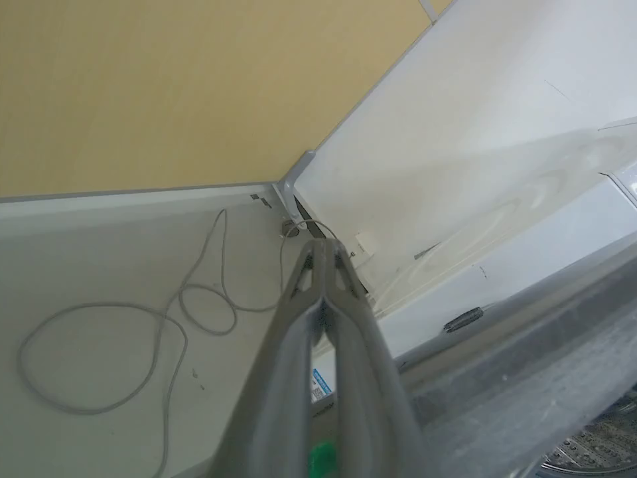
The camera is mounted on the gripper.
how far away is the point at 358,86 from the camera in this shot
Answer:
That's 35.6 in.
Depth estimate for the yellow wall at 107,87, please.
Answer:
The yellow wall at 107,87 sits about 20.2 in away.
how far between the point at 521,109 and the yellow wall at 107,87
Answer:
That's roughly 37.9 in.
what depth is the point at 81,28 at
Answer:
Its depth is about 16.4 in.
